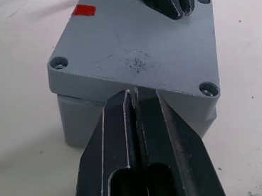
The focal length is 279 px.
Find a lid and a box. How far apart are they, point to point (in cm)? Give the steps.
Lid: at (135, 47), depth ≈ 11.9 cm
Box: at (81, 119), depth ≈ 12.5 cm
Gap in the image plane ≈ 4.0 cm
Depth gap = 12.5 - 11.9 = 0.6 cm
Straight-line distance = √(gap in the image plane² + depth gap²) = √(4.0² + 0.6²) = 4.0 cm
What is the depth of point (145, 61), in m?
0.113
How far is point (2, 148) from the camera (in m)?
0.150
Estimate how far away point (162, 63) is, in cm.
11.3
